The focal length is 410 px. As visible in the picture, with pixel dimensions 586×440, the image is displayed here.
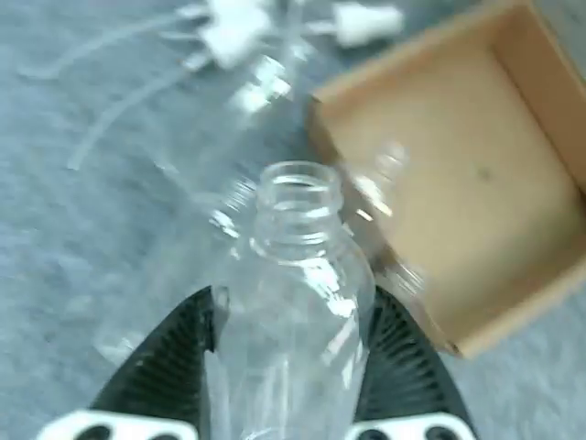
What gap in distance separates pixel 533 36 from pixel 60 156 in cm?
29.3

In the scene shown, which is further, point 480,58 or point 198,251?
point 480,58

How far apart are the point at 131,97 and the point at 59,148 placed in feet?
0.160

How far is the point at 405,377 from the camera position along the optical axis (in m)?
0.092

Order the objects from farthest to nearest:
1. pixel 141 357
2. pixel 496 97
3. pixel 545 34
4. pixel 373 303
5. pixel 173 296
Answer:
1. pixel 496 97
2. pixel 545 34
3. pixel 173 296
4. pixel 373 303
5. pixel 141 357

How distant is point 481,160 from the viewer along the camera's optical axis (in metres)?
0.276

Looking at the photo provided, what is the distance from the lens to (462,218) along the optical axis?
26.6 cm

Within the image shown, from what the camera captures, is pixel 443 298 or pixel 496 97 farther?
pixel 496 97

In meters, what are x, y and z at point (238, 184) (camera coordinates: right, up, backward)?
(-0.038, 0.021, -0.244)

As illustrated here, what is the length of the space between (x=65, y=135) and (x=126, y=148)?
0.034 metres

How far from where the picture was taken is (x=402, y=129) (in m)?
0.268

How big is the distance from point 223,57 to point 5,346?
19.6cm

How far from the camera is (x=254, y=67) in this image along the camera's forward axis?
25.1 cm

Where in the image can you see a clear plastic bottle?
(293, 252)

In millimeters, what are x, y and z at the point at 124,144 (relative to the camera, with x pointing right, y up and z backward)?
(-102, 44, -237)

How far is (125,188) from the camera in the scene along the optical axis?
234 millimetres

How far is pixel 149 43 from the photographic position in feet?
0.810

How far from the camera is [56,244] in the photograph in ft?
0.737
